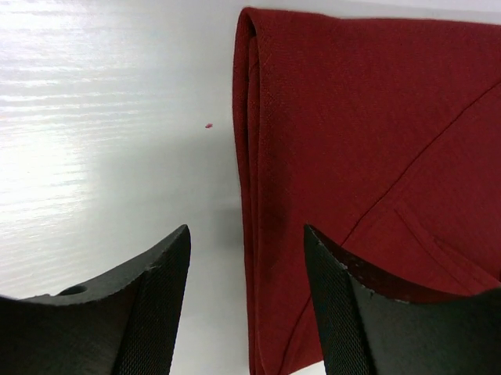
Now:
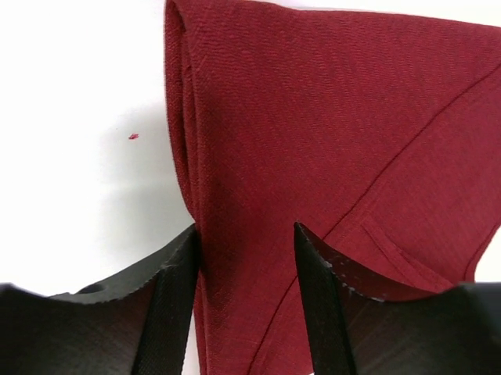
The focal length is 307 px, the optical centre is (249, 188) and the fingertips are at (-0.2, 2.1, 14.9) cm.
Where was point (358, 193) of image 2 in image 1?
[392, 179]
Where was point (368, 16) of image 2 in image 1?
[400, 22]
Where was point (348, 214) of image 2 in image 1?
[383, 197]
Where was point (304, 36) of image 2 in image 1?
[346, 38]
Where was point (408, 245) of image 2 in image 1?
[441, 234]
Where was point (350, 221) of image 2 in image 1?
[384, 204]
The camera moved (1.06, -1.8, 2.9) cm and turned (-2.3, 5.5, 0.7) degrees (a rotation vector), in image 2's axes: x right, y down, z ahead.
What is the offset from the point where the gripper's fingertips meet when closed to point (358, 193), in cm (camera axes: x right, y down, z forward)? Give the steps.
Same point in image 1: (392, 179)
Lens distortion: small
With the camera's turn undone = (392, 179) rotated by (2.3, -5.5, -0.7) degrees = (358, 166)
Shift in y = 166 - 193 = -27 px
Pixels from centre = 166 - 188 = -22 px
Depth = (focal length × move down - pixels from centre × move ahead) / shift = (307 × (-1.8) - (-22) × 2.9) / (-27) = (-552.6 - (-63.8)) / (-27) = -488.8 / (-27) = 18.1 cm
Right of the camera = (x - centre x) × depth / focal length = (358 - 249) × 18.1 / 307 = 6.4 cm
Down from the camera = (y - centre y) × depth / focal length = (193 - 188) × 18.1 / 307 = 0.3 cm
Offset = (right, down, depth) - fingertips = (6.4, 0.3, 18.1) - (-0.2, 2.1, 14.9) = (6.6, -1.8, 3.2) cm
Would closing now pinch that exact spot? no
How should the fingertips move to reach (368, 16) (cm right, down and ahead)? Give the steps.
Same point in image 1: (400, 22)
Lens distortion: small
With the camera's turn undone = (400, 22) rotated by (2.3, -5.5, -0.7) degrees = (366, 11)
Shift in y = 11 - 16 = -5 px, too small to triangulate
Estimated depth ≈ 14.5 cm
Right of the camera = (x - centre x) × depth / focal length = (368 - 249) × 14.5 / 307 = 5.6 cm
Down from the camera = (y - centre y) × depth / focal length = (16 - 188) × 14.5 / 307 = -8.1 cm
Offset = (right, down, depth) - fingertips = (5.6, -8.1, 14.5) - (-0.2, 2.1, 14.9) = (5.8, -10.2, -0.4) cm
Would closing now pinch that exact spot? no
